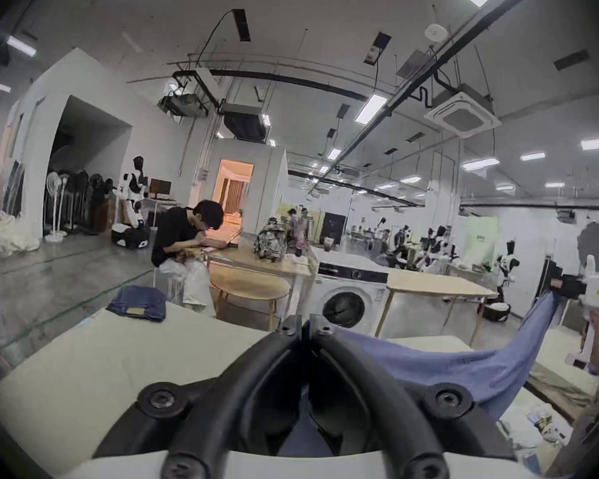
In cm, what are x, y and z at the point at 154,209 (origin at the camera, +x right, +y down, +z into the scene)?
(-382.5, -73.9, 440.8)

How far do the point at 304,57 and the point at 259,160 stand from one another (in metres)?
3.461

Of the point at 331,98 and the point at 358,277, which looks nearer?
the point at 358,277

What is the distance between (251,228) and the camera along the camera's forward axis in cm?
632.0

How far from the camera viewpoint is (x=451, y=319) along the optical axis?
267.0 centimetres

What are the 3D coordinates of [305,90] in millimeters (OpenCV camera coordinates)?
(181, -5083, 5692)

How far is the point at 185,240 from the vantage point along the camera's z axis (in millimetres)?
1430

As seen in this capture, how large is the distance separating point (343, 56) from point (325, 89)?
5.453 ft

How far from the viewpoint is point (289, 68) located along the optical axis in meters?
4.376

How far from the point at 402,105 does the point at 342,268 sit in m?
6.570

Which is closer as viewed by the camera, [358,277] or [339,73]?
[358,277]

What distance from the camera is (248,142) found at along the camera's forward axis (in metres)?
6.017

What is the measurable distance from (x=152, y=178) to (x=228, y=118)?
2.551m

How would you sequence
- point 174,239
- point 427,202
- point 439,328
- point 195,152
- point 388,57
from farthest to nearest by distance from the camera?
point 427,202, point 195,152, point 388,57, point 439,328, point 174,239

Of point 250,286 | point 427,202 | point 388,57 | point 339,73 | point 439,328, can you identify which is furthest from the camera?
point 427,202

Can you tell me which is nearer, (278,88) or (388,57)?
(388,57)

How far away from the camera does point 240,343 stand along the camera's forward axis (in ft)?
2.539

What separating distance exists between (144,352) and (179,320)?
276 millimetres

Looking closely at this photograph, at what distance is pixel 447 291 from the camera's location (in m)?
1.571

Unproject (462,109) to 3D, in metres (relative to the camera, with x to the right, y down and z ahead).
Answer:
(2.529, -1.971, 1.991)

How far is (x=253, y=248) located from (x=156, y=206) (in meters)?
4.371

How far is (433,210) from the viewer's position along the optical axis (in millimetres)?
5944

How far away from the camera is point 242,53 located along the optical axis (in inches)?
151.64
